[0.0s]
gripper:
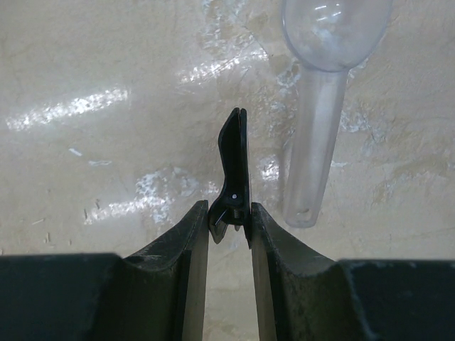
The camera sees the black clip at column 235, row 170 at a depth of 13.3cm.
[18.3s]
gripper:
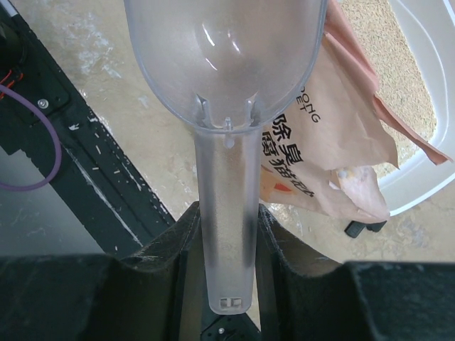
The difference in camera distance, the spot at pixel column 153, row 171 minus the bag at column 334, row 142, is 21.4cm.
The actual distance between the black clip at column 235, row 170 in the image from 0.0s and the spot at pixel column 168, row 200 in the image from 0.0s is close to 10.5cm.
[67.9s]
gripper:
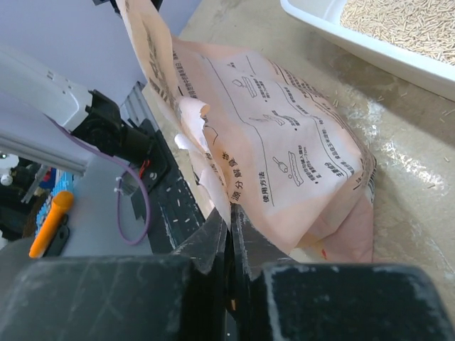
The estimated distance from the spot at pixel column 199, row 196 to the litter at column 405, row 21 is 32.2cm.
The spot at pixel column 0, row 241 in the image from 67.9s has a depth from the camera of 226.7cm.
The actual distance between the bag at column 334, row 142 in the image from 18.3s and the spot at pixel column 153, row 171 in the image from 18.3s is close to 29.5cm.
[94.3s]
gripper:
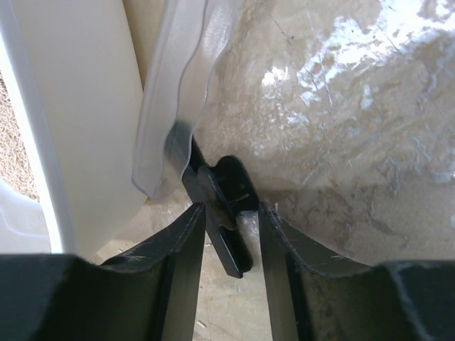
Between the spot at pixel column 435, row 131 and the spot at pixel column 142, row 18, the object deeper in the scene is the spot at pixel column 142, row 18.
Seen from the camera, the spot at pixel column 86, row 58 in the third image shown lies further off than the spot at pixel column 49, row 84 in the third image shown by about 27.1cm.
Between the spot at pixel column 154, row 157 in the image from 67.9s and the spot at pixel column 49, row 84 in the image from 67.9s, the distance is 20.0cm.
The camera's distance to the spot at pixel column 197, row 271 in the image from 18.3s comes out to 9.6cm.
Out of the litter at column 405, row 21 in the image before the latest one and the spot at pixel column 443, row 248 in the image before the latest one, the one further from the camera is the litter at column 405, row 21 in the image before the latest one.
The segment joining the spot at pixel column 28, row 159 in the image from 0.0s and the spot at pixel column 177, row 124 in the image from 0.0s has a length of 11.7cm.
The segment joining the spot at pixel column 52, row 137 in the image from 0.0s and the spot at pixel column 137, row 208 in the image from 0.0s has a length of 8.1cm.
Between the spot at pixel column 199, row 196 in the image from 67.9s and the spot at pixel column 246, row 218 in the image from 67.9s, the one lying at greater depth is the spot at pixel column 199, row 196 in the image from 67.9s.
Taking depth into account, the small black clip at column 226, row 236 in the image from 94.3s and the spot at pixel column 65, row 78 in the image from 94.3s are 11.0cm apart.
